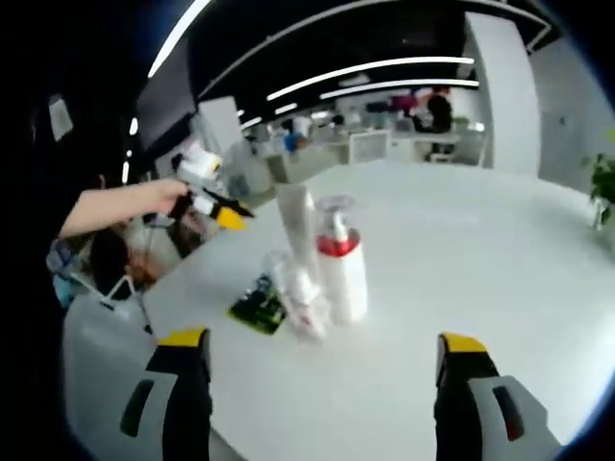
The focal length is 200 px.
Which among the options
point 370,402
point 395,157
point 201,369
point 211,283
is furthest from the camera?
point 395,157

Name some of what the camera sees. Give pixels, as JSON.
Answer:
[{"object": "small clear bottle", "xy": [292, 293]}]

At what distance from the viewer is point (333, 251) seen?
20.1 cm

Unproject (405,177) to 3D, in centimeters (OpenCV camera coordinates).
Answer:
(34.0, -25.2, 73.5)

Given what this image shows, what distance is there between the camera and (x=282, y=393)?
0.18 metres

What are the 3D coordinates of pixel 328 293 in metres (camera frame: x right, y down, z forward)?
(0.010, 0.063, 0.236)

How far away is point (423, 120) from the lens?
300.2cm

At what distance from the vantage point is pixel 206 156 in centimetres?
30.4

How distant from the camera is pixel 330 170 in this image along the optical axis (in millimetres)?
1077

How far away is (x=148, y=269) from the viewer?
1.24 meters

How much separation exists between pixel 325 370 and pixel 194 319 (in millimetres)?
270

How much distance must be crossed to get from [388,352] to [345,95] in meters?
4.80

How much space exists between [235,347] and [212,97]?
200.78 inches

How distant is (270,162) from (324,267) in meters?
3.46

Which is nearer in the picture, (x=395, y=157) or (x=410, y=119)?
(x=395, y=157)

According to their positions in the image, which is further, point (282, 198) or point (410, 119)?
point (410, 119)

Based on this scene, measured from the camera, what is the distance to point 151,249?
4.211 feet

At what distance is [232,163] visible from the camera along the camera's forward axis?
3498 millimetres
